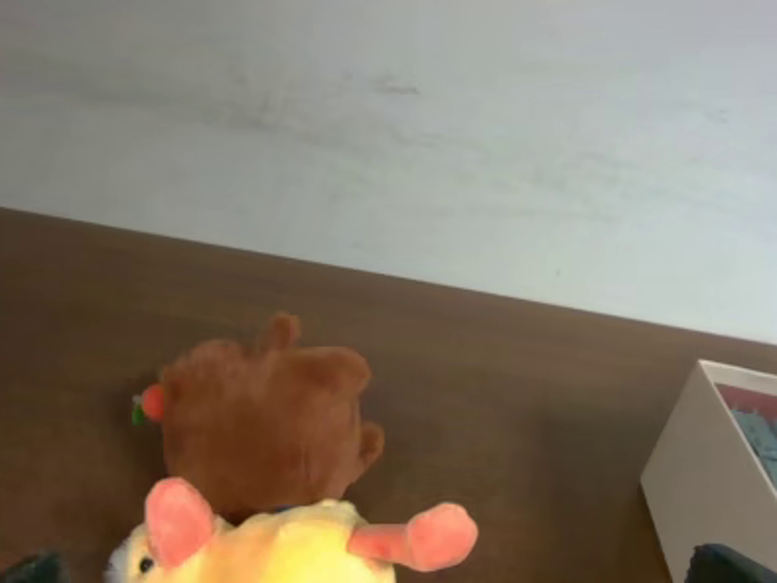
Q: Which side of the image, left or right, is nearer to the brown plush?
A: left
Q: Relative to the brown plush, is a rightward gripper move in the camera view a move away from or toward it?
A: away from
